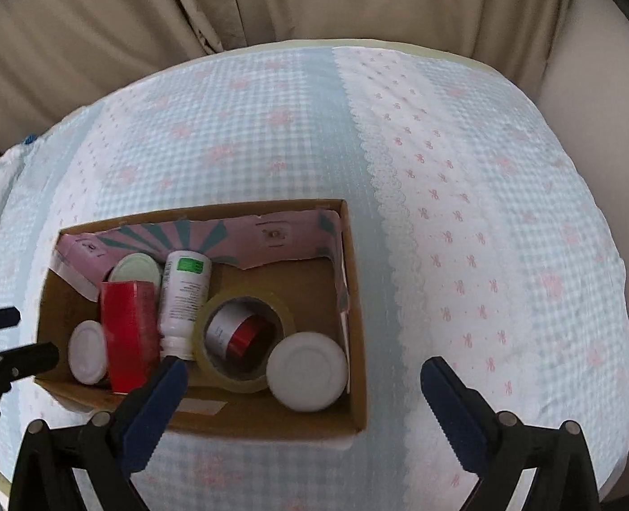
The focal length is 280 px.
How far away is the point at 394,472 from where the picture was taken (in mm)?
183

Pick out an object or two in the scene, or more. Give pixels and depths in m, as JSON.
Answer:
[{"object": "open cardboard box", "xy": [302, 422], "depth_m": 0.171}, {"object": "red carton", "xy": [129, 333], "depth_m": 0.195}, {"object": "yellow tape roll", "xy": [241, 338], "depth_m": 0.218}, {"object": "pale green lid", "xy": [136, 268], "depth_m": 0.237}, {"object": "green label", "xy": [190, 266], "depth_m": 0.240}, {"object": "light blue gingham cloth", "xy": [481, 243], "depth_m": 0.275}]

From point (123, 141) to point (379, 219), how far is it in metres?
0.46

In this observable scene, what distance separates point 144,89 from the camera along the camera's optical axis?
462mm

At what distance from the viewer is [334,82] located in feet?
1.33

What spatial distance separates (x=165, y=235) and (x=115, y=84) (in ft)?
2.49

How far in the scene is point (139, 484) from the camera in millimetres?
168

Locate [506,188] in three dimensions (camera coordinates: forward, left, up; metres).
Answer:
(0.309, -0.271, 0.101)

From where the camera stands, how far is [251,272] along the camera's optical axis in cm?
26.9

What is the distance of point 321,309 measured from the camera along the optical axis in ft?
0.83

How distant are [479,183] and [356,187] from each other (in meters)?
0.17

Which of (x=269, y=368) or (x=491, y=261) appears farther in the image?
(x=491, y=261)

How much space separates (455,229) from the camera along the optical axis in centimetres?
28.3

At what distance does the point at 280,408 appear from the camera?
0.20 m

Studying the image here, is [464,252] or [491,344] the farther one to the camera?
[464,252]

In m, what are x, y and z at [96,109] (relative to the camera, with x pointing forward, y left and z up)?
(0.468, 0.558, 0.406)

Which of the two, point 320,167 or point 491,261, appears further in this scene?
point 320,167

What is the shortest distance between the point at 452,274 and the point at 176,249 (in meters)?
0.28
